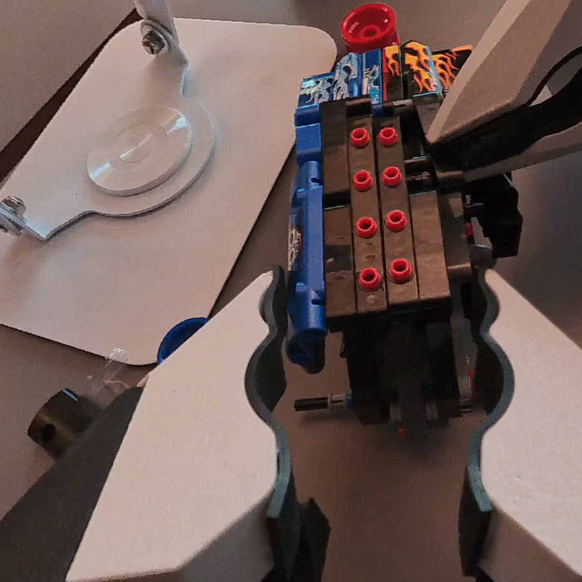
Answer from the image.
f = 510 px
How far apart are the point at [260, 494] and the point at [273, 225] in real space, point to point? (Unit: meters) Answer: Around 0.203 meters.
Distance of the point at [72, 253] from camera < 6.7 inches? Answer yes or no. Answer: No.
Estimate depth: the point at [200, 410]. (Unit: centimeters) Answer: Estimated at 8.9 centimeters.
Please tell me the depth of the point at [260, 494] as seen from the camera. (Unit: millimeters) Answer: 72 millimeters from the camera.
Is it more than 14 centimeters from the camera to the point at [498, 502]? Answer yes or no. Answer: No.
